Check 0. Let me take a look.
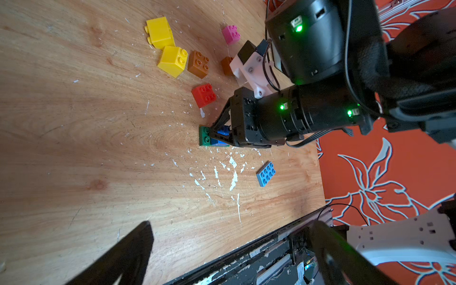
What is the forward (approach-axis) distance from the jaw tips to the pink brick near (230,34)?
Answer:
Approximately 36.7 cm.
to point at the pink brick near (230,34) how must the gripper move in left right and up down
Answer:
Right 0.2 cm / up 12.1 cm.
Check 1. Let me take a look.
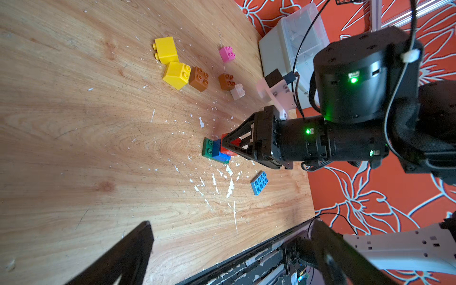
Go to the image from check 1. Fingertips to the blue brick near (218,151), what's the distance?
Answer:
Approximately 21.3 cm.
